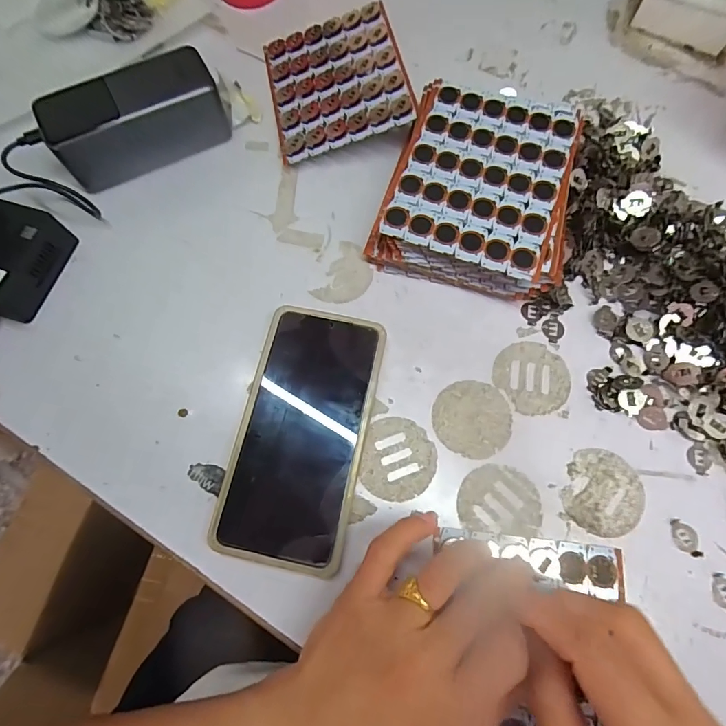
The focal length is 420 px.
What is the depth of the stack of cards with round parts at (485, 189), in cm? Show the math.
Opposite edges: (496, 96), (459, 288)
Real size across the view ≈ 15.0 cm
Size in pixels = sqrt((496 - 459)^2 + (288 - 96)^2) = 196 px
Distance = focal length * real size / size in pixels = 420 * 15.0 / 196 = 32.1 cm
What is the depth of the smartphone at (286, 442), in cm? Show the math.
Opposite edges: (330, 314), (271, 565)
Real size across the view ≈ 17.4 cm
Size in pixels = sqrt((330 - 271)^2 + (565 - 314)^2) = 258 px
Distance = focal length * real size / size in pixels = 420 * 17.4 / 258 = 28.3 cm
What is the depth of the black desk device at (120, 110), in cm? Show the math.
Opposite edges: (47, 147), (219, 86)
Real size across the view ≈ 14.4 cm
Size in pixels = sqrt((219 - 47)^2 + (147 - 86)^2) = 182 px
Distance = focal length * real size / size in pixels = 420 * 14.4 / 182 = 33.2 cm
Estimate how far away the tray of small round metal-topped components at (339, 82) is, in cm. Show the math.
Opposite edges: (273, 104), (401, 58)
Real size across the view ≈ 11.9 cm
Size in pixels = sqrt((401 - 273)^2 + (104 - 58)^2) = 136 px
Distance = focal length * real size / size in pixels = 420 * 11.9 / 136 = 36.8 cm
